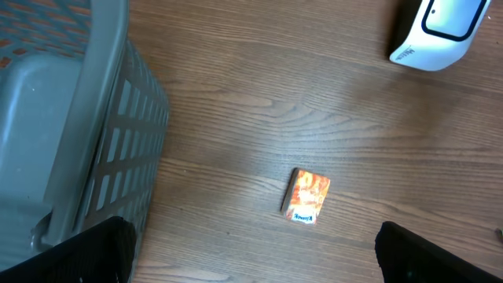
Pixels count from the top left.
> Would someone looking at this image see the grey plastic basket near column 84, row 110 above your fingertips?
Yes.
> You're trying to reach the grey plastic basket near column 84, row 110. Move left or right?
Left.
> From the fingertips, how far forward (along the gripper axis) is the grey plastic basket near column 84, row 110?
39mm.
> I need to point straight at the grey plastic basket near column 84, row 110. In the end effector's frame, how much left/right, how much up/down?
Left 76mm and up 34mm.
